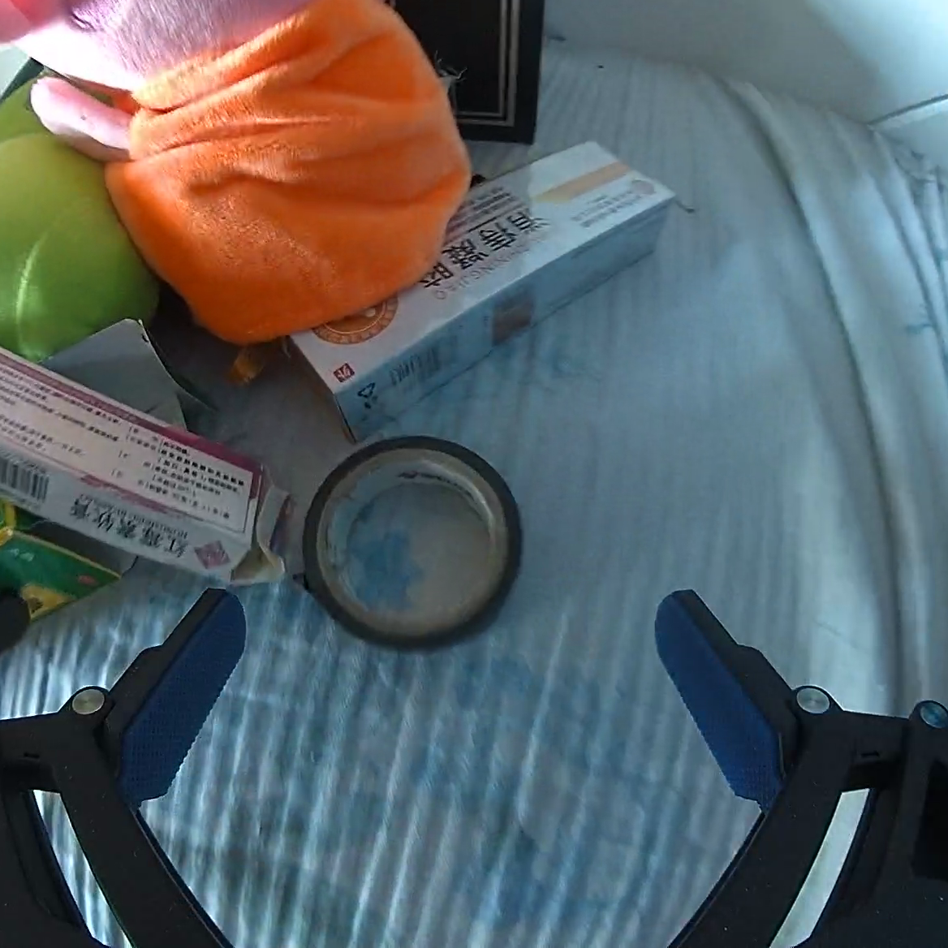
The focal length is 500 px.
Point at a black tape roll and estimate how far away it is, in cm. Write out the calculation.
Pixel: (416, 458)
Opposite edges: (303, 543), (521, 543)
Span in pixels = 521 - 303 = 218 px
Actual span ≈ 5.5 cm
Depth = focal length * actual span / span in pixels = 500 * 5.5 / 218 = 12.6 cm
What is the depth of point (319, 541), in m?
0.122
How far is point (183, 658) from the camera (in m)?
0.078
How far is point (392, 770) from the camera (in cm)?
10.9
